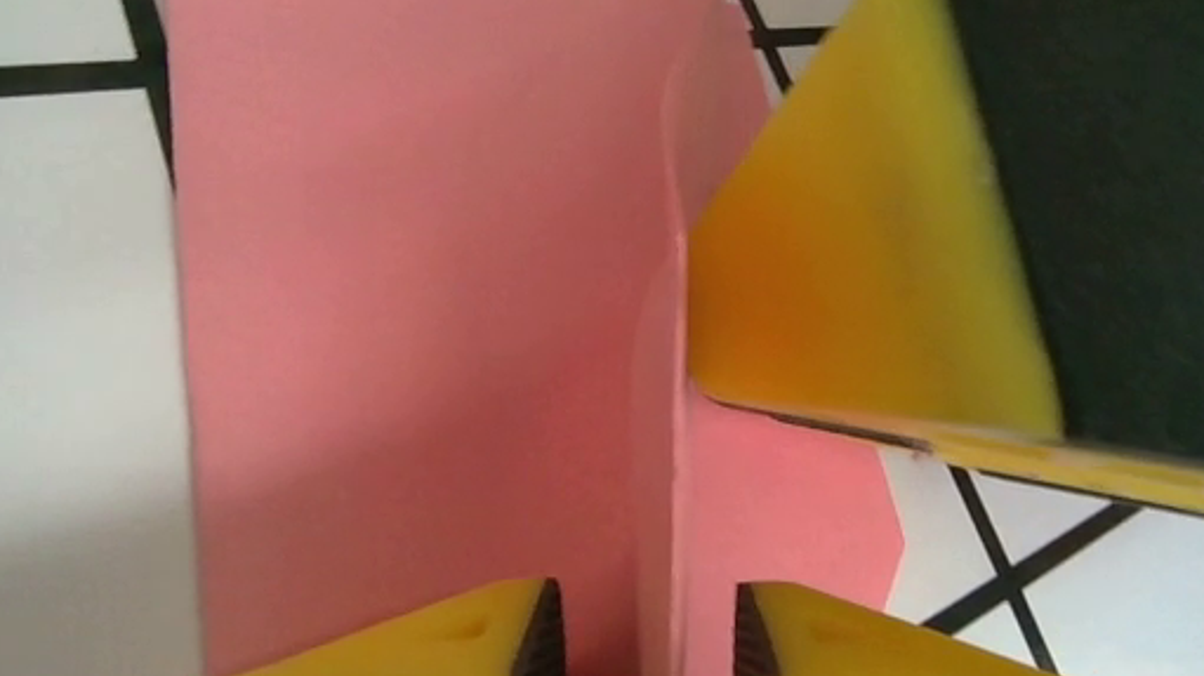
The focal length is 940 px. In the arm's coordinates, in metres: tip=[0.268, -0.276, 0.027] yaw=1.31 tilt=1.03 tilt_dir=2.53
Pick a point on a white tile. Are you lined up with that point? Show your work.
White tile: at (41, 559)
Going straight down, the gripper lands at: (650, 622)
Error right in the picture ≈ -0.055 m
Error up in the picture ≈ 0.004 m
Picture right, in the arm's axes = (cos(yaw), sin(yaw)) = (cos(1.31), sin(1.31)) = (0.258, 0.966)
Picture up, in the arm's axes = (-sin(yaw), cos(yaw)) = (-0.966, 0.258)
Move = error right × picture right + error up × picture up = -0.055 × (0.258, 0.966) + 0.004 × (-0.966, 0.258) = (-0.018, -0.052) m
New position = tip + move = (0.268, -0.276) + (-0.018, -0.052) = (0.250, -0.328) m
Length of the move = √((-0.018)² + (-0.052)²) = 0.055 m
Lined up (within 0.02 m)? 0.055 ≥ 0.02, so no
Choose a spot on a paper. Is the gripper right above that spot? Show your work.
Paper: at (448, 161)
Going straight down, the gripper lands at: (650, 622)
Error right in the picture ≈ -0.021 m
Error up in the picture ≈ 0.060 m
Picture right, in the arm's axes = (cos(yaw), sin(yaw)) = (cos(1.31), sin(1.31)) = (0.258, 0.966)
Picture up, in the arm's axes = (-sin(yaw), cos(yaw)) = (-0.966, 0.258)
Move = error right × picture right + error up × picture up = -0.021 × (0.258, 0.966) + 0.060 × (-0.966, 0.258) = (-0.063, -0.005) m
New position = tip + move = (0.268, -0.276) + (-0.063, -0.005) = (0.205, -0.281) m
Length of the move = √((-0.063)² + (-0.005)²) = 0.063 m
Lined up (within 0.02 m)? 0.063 ≥ 0.02, so no
